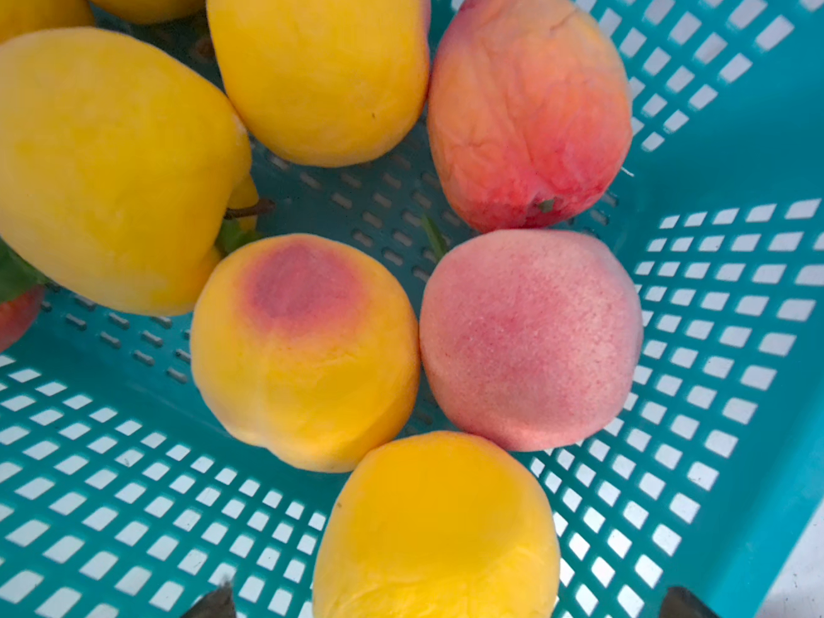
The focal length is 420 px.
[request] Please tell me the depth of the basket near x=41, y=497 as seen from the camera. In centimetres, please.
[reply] About 13 centimetres
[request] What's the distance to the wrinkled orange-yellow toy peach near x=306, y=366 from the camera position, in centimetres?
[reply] About 12 centimetres
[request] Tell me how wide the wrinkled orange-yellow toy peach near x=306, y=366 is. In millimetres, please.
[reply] About 73 millimetres
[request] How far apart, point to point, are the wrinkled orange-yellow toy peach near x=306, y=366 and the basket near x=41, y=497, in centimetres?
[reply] About 10 centimetres
